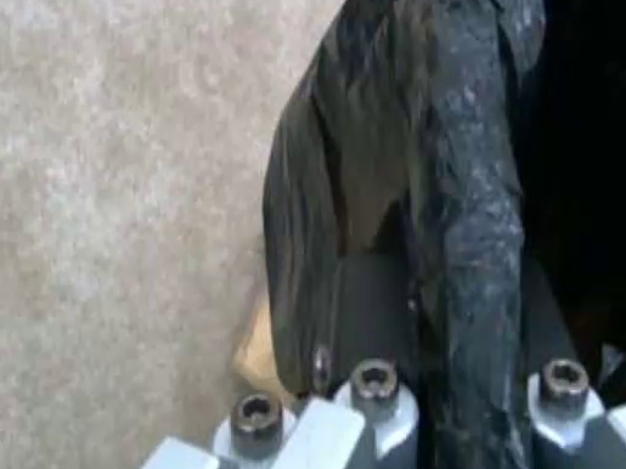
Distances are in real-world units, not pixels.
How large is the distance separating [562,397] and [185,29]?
21.51 inches

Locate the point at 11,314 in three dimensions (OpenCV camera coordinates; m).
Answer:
(-0.193, 0.039, 0.404)

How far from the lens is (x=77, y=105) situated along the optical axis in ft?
1.63

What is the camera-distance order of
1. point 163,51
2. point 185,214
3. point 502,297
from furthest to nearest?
point 163,51 > point 185,214 > point 502,297

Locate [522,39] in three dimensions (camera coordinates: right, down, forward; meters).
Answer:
(0.041, -0.028, 0.111)

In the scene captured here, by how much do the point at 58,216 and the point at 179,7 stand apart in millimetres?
219

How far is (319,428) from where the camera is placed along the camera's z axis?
0.272 feet

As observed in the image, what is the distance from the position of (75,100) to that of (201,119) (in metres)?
0.10

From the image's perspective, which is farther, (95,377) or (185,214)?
(185,214)

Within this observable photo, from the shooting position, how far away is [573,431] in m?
0.08

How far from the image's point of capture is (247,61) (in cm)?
59.6

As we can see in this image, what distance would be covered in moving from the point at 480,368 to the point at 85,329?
1.228ft

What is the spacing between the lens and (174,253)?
0.47m

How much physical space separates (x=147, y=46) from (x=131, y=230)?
15.5 cm

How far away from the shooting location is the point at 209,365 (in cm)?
43.7

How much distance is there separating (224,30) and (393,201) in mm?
517

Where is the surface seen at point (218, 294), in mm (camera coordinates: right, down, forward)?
(-71, 35, 466)

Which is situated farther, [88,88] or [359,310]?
[88,88]

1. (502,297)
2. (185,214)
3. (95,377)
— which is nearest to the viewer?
(502,297)

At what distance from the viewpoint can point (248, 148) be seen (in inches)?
21.39

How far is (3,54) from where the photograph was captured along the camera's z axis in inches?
19.42

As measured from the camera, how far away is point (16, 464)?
1.200 ft
